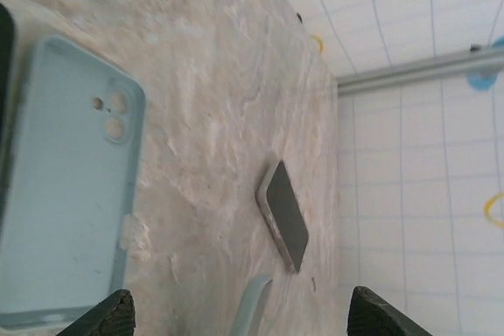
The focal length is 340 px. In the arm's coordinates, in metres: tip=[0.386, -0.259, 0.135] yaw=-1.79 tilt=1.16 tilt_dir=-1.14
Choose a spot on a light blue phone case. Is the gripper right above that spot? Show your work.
Light blue phone case: at (67, 187)
Where the gripper would land: (2, 276)
Error right in the image ≈ 0.030 m
Error up in the image ≈ 0.044 m
Image right, in the arm's axes = (cos(yaw), sin(yaw)) = (cos(-1.79), sin(-1.79)) = (-0.217, -0.976)
Image up, in the arm's axes = (-sin(yaw), cos(yaw)) = (0.976, -0.217)
Move = error right × image right + error up × image up = 0.030 × (-0.217, -0.976) + 0.044 × (0.976, -0.217) = (0.036, -0.039) m
Target = tip + move = (0.386, -0.259) + (0.036, -0.039) = (0.422, -0.298) m
Distance to move = √(0.036² + (-0.039)²) = 0.053 m
Lined up (within 0.02 m)? 0.053 ≥ 0.02, so no
